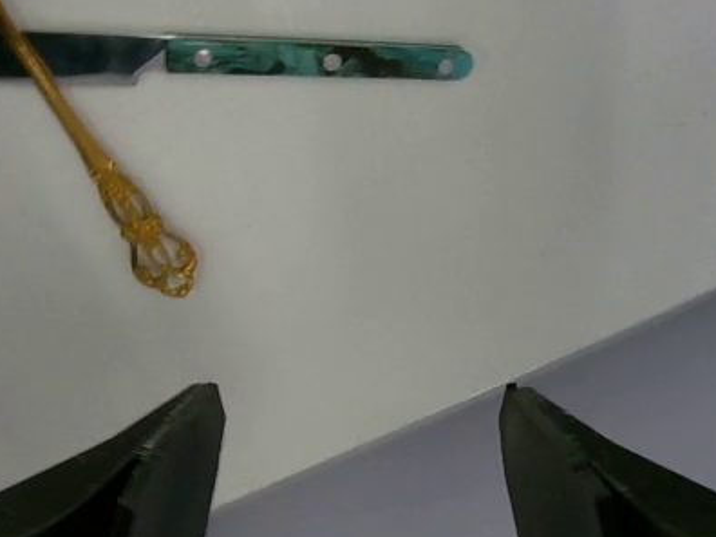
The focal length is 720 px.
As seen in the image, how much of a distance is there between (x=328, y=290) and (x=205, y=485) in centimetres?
19.8

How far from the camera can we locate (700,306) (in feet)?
1.589

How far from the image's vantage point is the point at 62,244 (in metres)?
0.271

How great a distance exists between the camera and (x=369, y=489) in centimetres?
43.9

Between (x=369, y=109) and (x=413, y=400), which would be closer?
(x=369, y=109)

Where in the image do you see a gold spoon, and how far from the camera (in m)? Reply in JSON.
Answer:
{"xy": [64, 109], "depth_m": 0.237}

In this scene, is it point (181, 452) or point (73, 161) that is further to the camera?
point (73, 161)

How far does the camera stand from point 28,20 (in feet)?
0.728

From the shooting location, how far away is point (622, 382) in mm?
461

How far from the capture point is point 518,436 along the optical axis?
12.9 centimetres

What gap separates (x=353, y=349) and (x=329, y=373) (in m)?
0.018

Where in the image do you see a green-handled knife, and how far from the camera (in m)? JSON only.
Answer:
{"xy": [310, 56], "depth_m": 0.255}

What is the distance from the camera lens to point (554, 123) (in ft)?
1.040

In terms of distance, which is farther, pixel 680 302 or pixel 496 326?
pixel 680 302

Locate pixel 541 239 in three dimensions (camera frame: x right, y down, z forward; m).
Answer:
(0.092, -0.014, 0.358)

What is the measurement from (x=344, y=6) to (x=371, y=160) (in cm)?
6.4

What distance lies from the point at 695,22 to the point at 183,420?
0.956 ft

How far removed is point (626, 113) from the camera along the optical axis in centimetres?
32.8

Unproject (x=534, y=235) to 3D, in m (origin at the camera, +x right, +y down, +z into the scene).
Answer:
(0.088, -0.016, 0.355)
